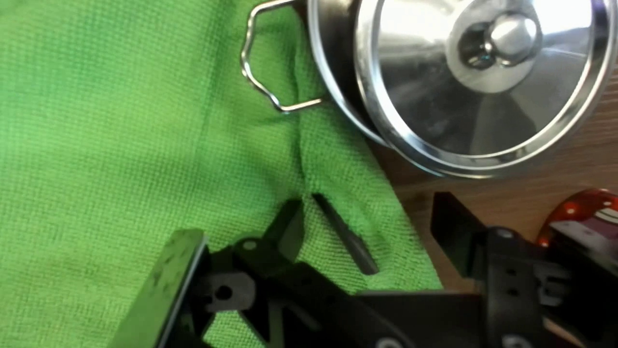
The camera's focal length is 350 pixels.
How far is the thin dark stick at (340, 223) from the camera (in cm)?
15.2
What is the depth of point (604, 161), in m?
0.191
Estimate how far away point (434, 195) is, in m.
0.164
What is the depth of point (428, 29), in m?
0.121
